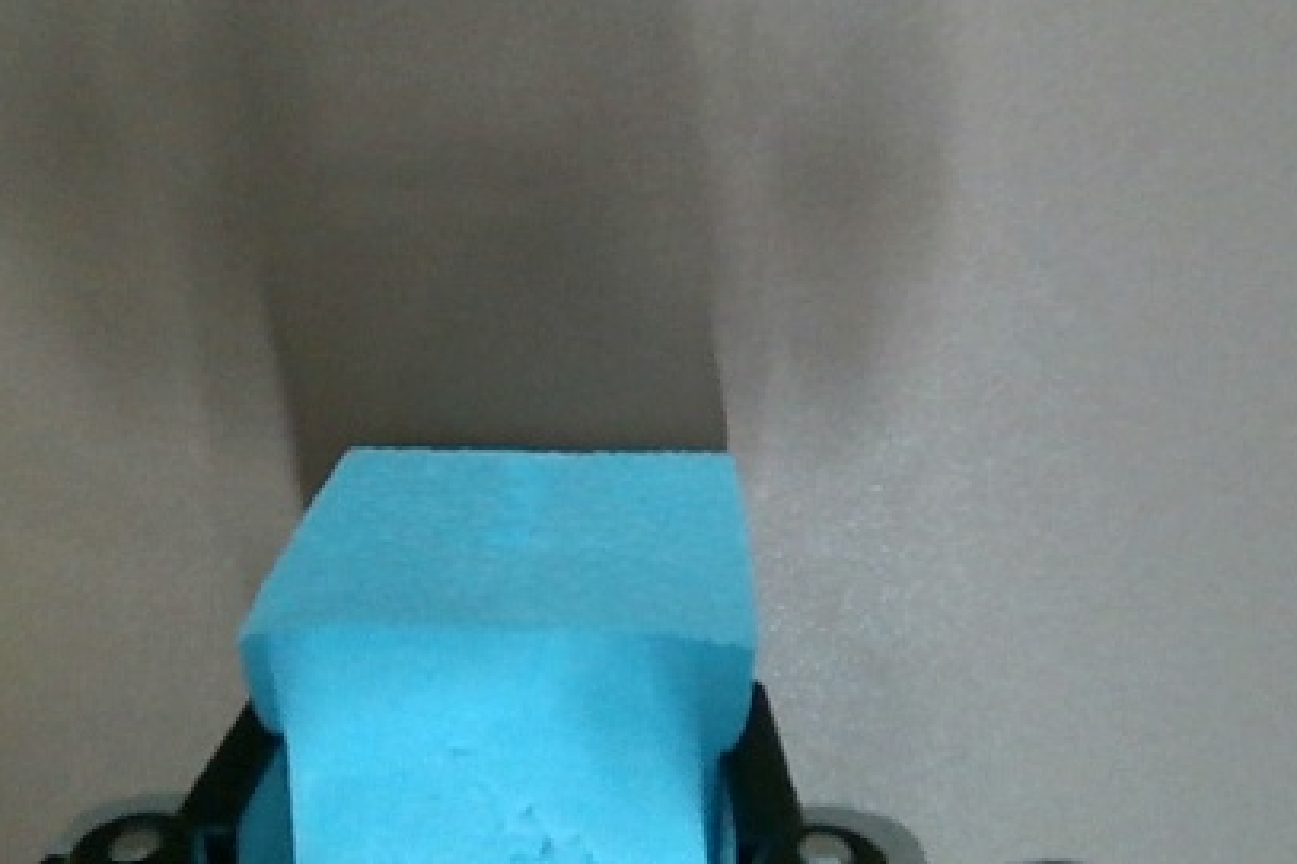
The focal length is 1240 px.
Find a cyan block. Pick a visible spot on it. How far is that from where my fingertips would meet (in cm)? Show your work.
Where the fingertips would meet: pixel (512, 784), depth ≈ 16.4 cm
Cyan block: pixel (498, 645), depth ≈ 13.2 cm
Forward = object depth - fingertip depth = 13.2 - 16.4 = -3.2 cm
Right of the fingertips ≈ 0.1 cm
Down from the fingertips ≈ -2.7 cm
Distance = √(forward² + right² + down²) = √((-3.2)² + 0.1² + (-2.7)²) = 4.2 cm
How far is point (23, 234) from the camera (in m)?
0.187
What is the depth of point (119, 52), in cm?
17.8
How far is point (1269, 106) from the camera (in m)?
0.170
